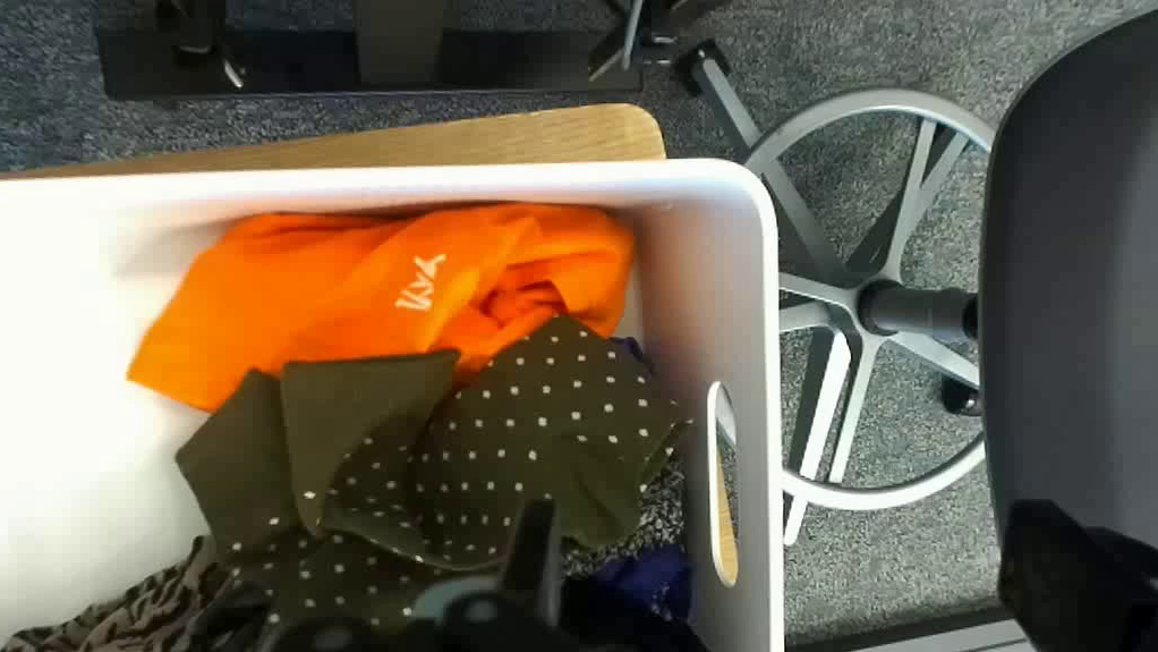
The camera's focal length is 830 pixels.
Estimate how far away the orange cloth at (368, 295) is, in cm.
38.7
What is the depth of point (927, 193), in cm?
108.4
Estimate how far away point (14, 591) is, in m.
0.416
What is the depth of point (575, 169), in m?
0.300
